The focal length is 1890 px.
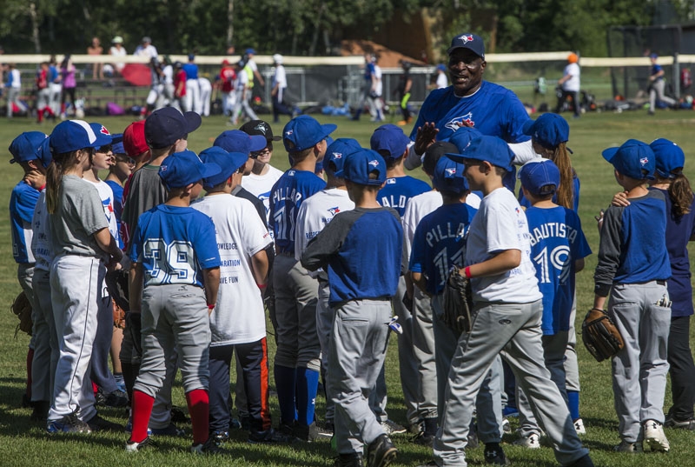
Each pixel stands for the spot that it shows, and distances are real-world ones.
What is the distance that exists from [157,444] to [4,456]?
3.09 ft

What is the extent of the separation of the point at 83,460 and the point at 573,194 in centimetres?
379

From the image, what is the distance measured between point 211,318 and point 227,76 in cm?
4934

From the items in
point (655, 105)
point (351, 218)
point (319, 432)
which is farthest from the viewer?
point (655, 105)

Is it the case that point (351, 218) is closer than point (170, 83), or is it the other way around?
point (351, 218)

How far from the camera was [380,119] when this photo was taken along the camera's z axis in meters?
60.9

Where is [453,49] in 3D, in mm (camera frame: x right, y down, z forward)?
(722, -1250, 12812)

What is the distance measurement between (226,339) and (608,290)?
7.76 ft

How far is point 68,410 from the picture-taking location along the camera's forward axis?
12.1m

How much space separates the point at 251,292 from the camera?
11750 mm

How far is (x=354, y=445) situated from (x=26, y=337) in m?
8.41

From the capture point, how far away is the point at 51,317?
12.7m

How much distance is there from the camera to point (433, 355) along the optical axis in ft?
40.5

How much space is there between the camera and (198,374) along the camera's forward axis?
36.4 ft

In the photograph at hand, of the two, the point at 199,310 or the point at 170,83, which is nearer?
the point at 199,310

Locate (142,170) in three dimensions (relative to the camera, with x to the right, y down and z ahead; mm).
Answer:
(-1330, -412, 12266)

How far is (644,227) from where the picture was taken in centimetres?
1152

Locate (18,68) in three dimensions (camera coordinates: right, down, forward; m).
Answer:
(-12.28, -6.17, 70.50)

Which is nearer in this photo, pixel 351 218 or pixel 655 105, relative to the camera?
pixel 351 218

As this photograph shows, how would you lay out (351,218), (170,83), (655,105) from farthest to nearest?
1. (655,105)
2. (170,83)
3. (351,218)

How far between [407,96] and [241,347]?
4462 cm

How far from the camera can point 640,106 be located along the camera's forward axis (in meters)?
70.3

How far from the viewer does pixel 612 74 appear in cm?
7362
